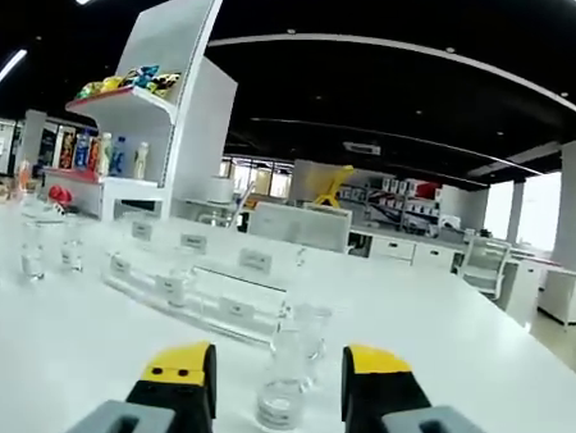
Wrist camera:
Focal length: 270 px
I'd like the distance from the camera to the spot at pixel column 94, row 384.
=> 166 millimeters.
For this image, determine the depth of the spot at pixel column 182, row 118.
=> 1162 millimeters.
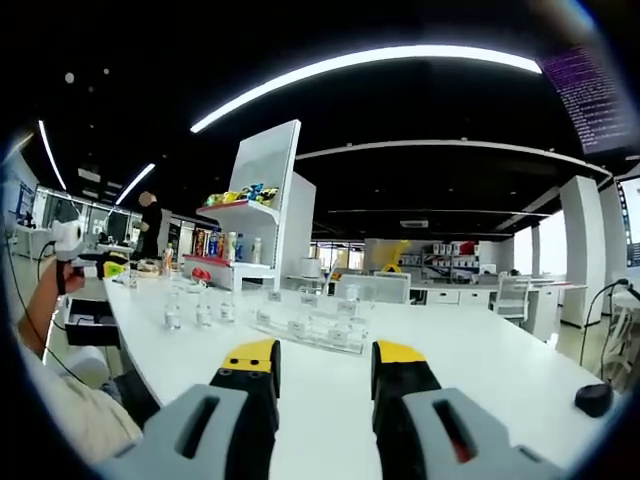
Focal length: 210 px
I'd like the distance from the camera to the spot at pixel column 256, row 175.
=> 1599 millimeters.
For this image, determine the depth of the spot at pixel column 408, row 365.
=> 77 millimeters.
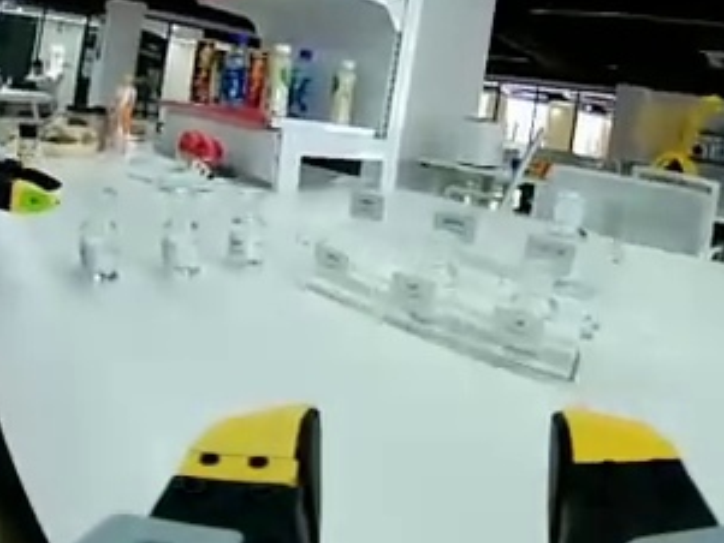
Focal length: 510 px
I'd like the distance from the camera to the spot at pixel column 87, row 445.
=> 254 millimeters.
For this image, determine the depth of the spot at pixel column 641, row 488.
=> 74 millimeters.
